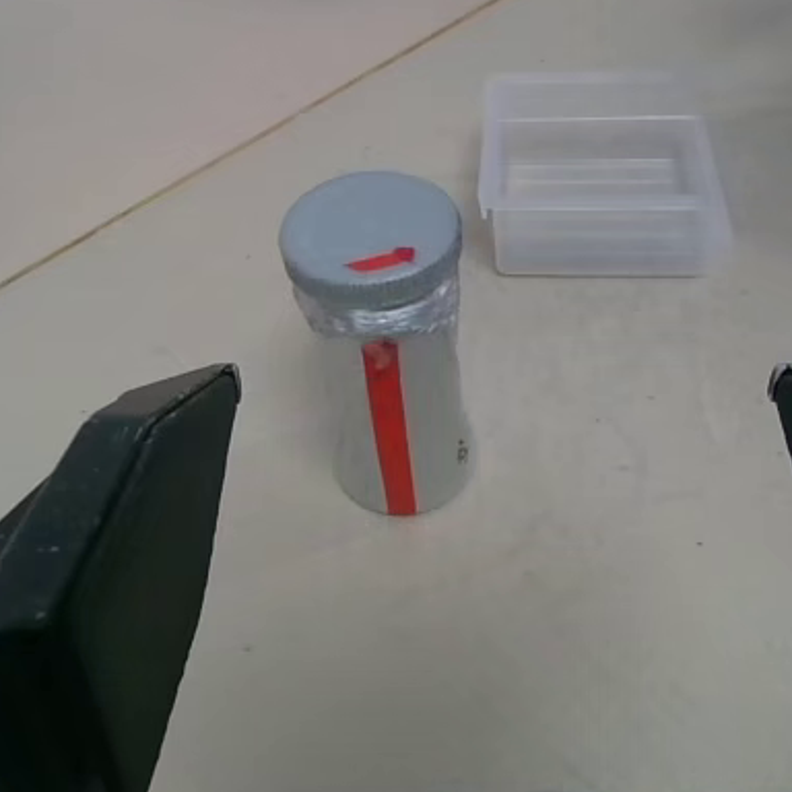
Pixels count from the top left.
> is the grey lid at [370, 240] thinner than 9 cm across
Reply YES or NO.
YES.
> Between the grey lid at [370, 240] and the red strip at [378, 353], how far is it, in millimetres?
Approximately 29 mm.
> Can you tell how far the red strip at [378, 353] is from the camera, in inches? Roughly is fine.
Approximately 8 in.
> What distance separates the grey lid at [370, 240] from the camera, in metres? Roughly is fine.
Approximately 0.20 m.
